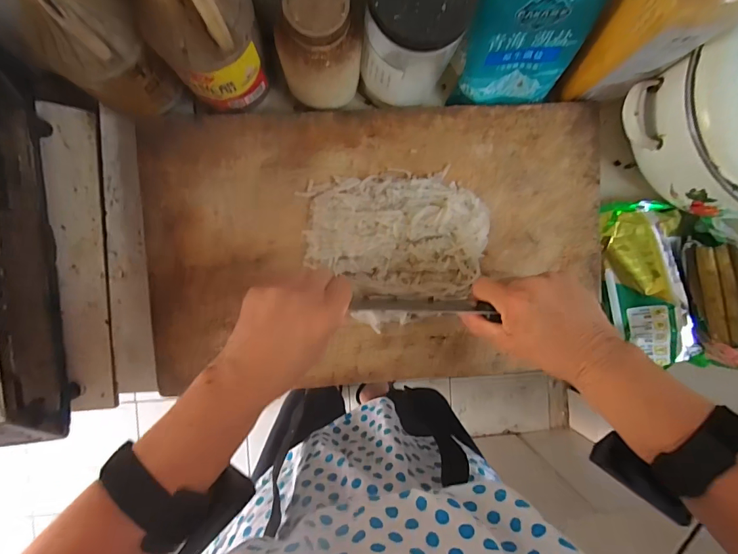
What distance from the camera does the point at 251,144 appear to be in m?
0.406

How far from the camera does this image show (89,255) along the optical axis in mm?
431

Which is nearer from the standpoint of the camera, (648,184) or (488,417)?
(648,184)

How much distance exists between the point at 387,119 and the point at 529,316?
24.5 cm

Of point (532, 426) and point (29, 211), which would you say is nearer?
point (29, 211)

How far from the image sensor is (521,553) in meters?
0.231

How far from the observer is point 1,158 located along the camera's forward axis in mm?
350

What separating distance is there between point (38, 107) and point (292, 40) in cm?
29.5

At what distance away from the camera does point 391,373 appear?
0.421m

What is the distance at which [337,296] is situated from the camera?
0.325 meters

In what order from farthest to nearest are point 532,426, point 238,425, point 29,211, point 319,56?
point 532,426
point 29,211
point 319,56
point 238,425

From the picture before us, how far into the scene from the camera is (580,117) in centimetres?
43.3

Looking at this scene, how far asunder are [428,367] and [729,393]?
67.3 cm

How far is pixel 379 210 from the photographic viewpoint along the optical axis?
40.4cm

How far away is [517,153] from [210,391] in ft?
1.224

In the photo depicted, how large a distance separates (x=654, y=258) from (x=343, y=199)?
34.4cm

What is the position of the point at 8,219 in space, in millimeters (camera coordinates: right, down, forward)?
(-311, -50, 348)

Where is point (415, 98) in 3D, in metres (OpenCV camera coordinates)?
(0.050, -0.192, 0.434)

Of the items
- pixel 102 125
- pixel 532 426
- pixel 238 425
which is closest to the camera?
pixel 238 425

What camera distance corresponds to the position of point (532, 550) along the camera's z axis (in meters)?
0.227

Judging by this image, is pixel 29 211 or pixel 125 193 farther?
pixel 125 193

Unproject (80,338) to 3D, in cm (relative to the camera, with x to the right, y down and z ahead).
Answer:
(-30.6, 6.5, 42.7)

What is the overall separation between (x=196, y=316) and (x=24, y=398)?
15.0cm
